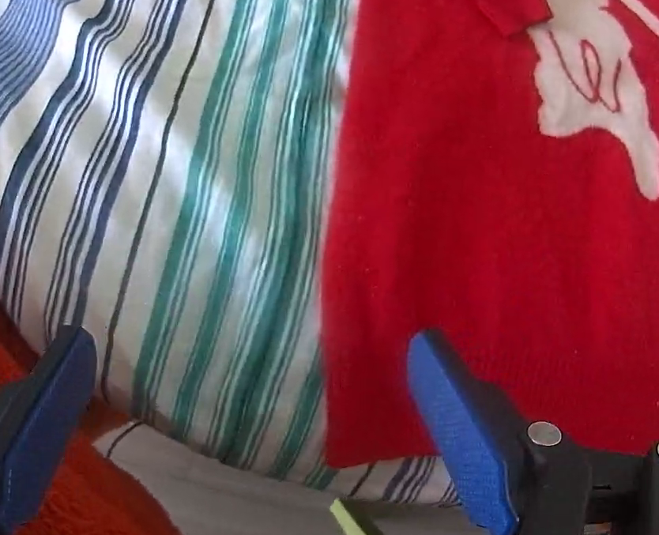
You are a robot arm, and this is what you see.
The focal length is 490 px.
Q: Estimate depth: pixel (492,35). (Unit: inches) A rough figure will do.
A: I'd say 10 inches.
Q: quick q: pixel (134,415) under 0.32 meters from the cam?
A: yes
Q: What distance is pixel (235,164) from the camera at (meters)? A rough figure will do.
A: 0.20 meters from the camera.
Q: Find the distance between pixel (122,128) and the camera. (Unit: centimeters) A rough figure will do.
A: Estimated at 19 centimeters.
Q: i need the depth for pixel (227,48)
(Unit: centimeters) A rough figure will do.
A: Roughly 22 centimeters from the viewpoint.
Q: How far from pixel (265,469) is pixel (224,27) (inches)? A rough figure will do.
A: ~9 inches
